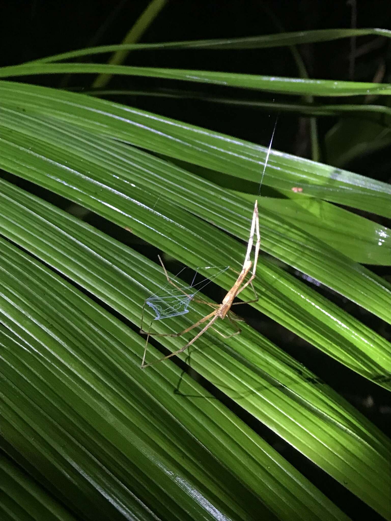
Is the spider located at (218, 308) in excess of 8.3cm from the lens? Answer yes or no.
yes
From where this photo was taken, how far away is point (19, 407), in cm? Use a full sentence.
From where the picture was taken, point (19, 407) is about 9.3cm away.
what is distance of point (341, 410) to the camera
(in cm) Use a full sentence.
The depth of point (341, 410) is 11.0cm.
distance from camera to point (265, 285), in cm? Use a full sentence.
In camera coordinates, point (265, 285) has a depth of 12.7cm.
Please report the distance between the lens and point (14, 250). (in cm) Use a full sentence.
The scene depth at point (14, 250) is 11.6cm.
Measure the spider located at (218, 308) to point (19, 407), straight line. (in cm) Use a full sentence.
Point (19, 407) lies at a distance from the spider located at (218, 308) of about 6.5cm.
